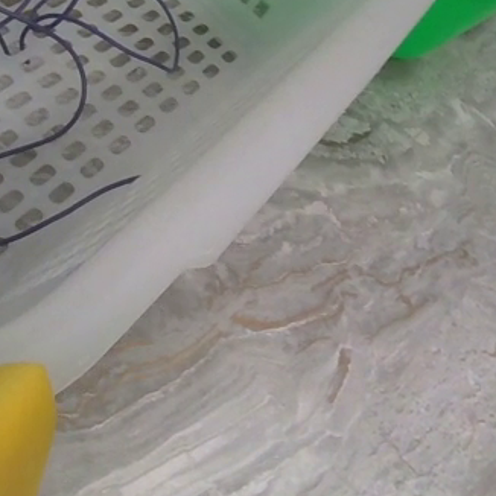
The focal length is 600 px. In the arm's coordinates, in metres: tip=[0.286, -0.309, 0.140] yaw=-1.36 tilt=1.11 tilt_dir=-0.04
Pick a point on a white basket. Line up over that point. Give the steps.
White basket: pixel (289, 26)
Going straight down, the gripper lands at: (112, 486)
Error right in the picture ≈ 0.047 m
Error up in the picture ≈ 0.197 m
Picture right, in the arm's axes = (cos(yaw), sin(yaw)) = (cos(-1.36), sin(-1.36)) = (0.209, -0.978)
Picture up, in the arm's axes = (-sin(yaw), cos(yaw)) = (0.978, 0.209)
Move = error right × picture right + error up × picture up = 0.047 × (0.209, -0.978) + 0.197 × (0.978, 0.209) = (0.202, -0.005) m
New position = tip + move = (0.286, -0.309) + (0.202, -0.005) = (0.488, -0.314) m
Length of the move = √(0.202² + (-0.005)²) = 0.202 m
Lined up to begin with (within 0.02 m)? 0.202 ≥ 0.02, so no
